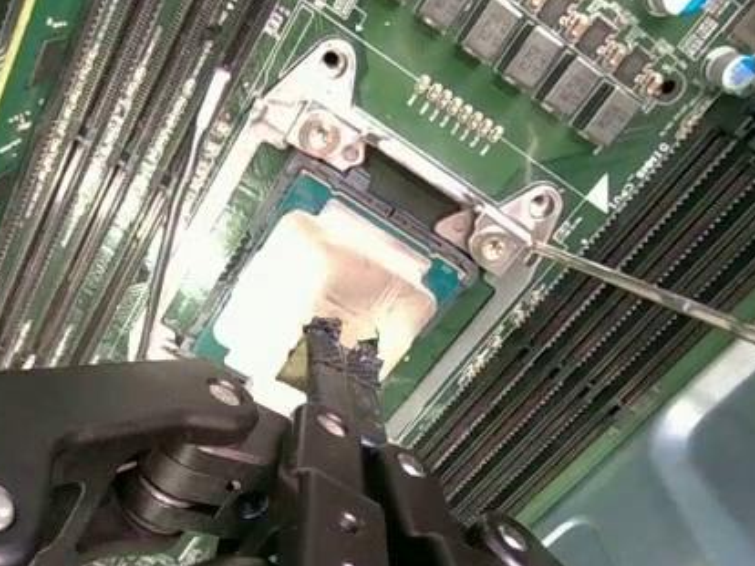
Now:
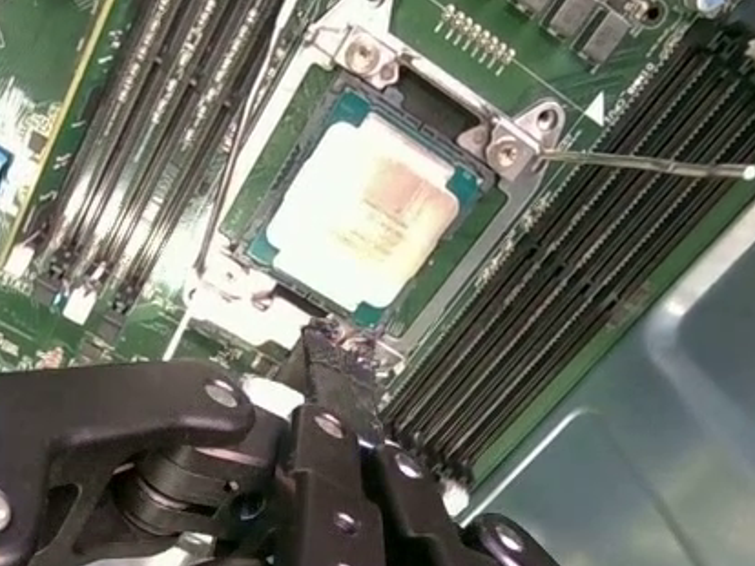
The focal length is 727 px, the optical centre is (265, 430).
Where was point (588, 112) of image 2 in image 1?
[589, 197]
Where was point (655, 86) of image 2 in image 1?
[670, 171]
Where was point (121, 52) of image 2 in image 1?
[34, 129]
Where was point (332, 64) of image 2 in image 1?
[285, 144]
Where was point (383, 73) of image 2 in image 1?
[346, 155]
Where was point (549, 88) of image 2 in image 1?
[544, 170]
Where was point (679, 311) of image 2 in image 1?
[692, 417]
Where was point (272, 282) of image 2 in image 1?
hidden
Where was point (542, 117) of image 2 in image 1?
[536, 202]
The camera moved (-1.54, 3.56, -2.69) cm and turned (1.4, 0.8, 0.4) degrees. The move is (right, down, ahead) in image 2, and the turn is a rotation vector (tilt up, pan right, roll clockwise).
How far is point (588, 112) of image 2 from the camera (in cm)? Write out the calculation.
Same point in image 1: (589, 197)
Lens distortion: small
With the camera's turn undone = (589, 197) rotated by (-1.4, -0.8, -0.4) degrees = (573, 216)
Parallax in y = 216 - 112 = 104 px
Pixels from centre = 216 - 430 = -214 px
Depth = (focal length × move down - pixels from centre × move ahead) / parallax = (727 × 3.56 - (-214) × (-2.69)) / 104 = (2588.12 - 575.66) / 104 = 2012.46 / 104 = 19.4 cm
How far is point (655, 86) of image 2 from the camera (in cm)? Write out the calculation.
Same point in image 1: (670, 171)
Lens distortion: small
With the camera's turn undone = (670, 171) rotated by (-1.4, -0.8, -0.4) degrees = (652, 190)
Parallax in y = 190 - 86 = 104 px
Pixels from centre = 190 - 430 = -240 px
Depth = (focal length × move down - pixels from centre × move ahead) / parallax = (727 × 3.56 - (-240) × (-2.69)) / 104 = (2588.12 - 645.6) / 104 = 1942.52 / 104 = 18.7 cm
